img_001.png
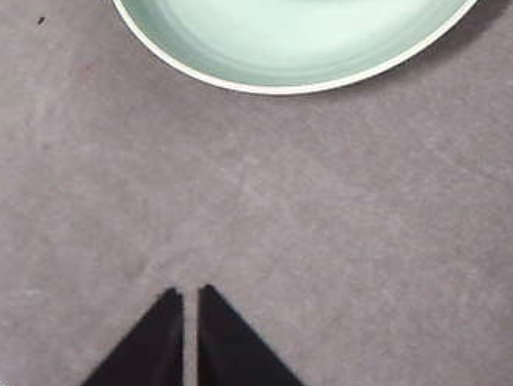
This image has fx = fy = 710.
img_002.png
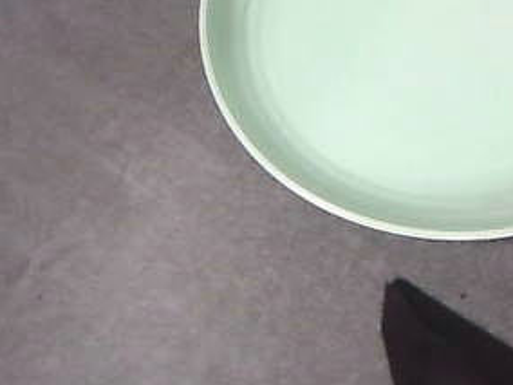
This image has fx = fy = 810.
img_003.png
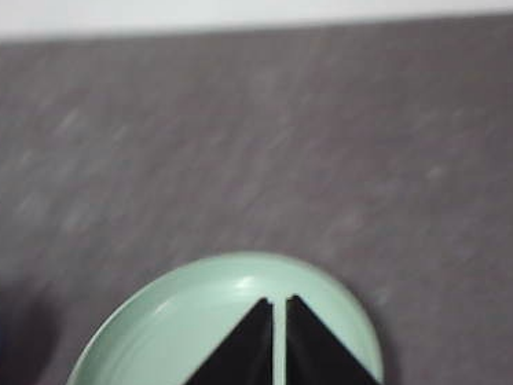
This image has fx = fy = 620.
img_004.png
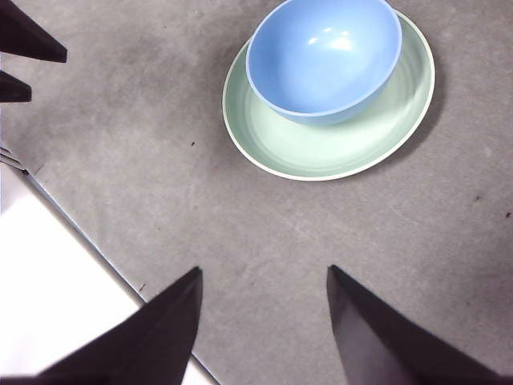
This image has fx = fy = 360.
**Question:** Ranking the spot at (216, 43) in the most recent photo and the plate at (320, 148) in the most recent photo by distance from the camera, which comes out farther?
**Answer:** The spot at (216, 43) in the most recent photo

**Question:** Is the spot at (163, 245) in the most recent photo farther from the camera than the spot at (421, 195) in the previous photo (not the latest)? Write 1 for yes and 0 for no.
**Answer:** 0

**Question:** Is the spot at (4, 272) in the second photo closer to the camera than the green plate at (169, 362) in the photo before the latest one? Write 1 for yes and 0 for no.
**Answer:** 1

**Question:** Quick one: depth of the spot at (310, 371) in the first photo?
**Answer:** 30.8 centimeters

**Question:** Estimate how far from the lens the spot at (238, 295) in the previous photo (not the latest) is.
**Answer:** 46.4 centimeters

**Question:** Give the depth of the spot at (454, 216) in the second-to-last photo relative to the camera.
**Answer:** 47.9 centimeters

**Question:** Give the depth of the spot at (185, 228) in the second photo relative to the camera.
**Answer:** 34.8 centimeters

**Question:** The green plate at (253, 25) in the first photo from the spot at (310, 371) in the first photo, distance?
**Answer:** 16.2 centimeters

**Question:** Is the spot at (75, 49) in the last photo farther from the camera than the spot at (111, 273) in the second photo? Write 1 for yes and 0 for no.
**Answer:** 1

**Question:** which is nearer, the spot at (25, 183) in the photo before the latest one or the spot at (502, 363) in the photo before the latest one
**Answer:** The spot at (502, 363) in the photo before the latest one

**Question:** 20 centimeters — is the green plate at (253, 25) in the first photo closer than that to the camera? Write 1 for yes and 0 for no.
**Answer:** 0

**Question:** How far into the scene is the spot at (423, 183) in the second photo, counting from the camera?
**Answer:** 33.1 centimeters

